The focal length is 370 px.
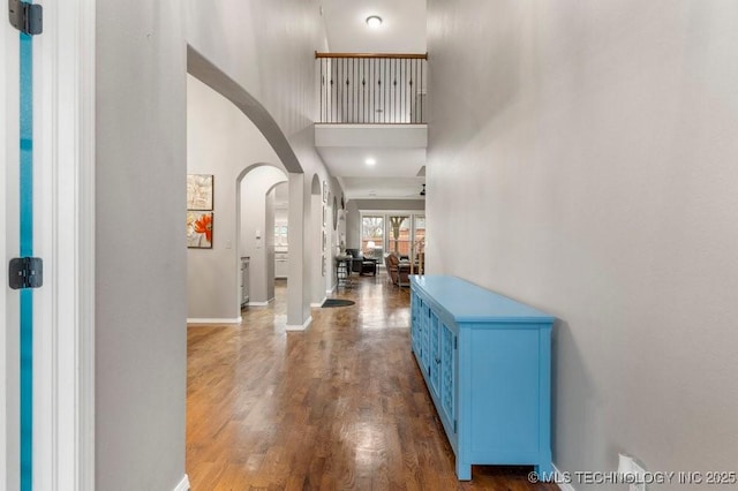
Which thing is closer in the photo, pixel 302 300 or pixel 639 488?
pixel 639 488

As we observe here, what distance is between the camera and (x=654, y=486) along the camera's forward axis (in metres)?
1.28

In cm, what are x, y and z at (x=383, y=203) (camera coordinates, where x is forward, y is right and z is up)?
(1410, 55, 162)

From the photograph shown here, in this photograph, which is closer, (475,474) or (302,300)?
(475,474)

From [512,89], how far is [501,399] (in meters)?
1.91

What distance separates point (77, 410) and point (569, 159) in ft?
7.34

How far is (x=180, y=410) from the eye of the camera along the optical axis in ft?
6.02

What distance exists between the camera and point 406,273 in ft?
33.1

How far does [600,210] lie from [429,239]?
4228mm

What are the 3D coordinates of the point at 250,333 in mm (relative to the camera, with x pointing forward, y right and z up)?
(5059, -1632, -1218)

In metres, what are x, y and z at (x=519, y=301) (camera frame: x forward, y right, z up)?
(2.34, 0.96, -0.36)

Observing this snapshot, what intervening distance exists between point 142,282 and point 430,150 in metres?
4.87

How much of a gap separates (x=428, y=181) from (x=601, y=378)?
15.3ft

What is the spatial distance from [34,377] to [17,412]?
105 mm

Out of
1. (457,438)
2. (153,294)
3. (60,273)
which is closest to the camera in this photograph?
(60,273)

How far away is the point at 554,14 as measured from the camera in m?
1.90

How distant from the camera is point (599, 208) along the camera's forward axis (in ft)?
5.14

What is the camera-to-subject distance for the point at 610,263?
4.91 ft

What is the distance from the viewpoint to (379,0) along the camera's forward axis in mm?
7207

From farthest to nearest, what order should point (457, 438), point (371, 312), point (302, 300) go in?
1. point (371, 312)
2. point (302, 300)
3. point (457, 438)

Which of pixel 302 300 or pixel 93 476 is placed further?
pixel 302 300

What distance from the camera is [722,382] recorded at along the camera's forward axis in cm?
105

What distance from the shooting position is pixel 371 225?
1464cm
